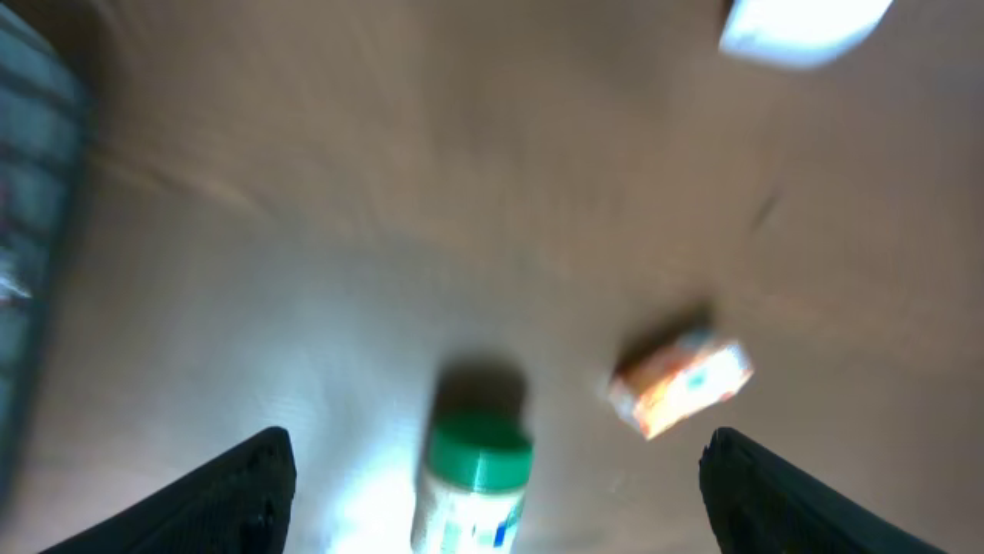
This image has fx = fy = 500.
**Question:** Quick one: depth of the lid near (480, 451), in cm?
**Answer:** Somewhere near 30.1 cm.

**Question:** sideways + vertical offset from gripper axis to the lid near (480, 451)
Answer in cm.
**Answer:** Shift 0.9 cm to the left and 15.4 cm down.

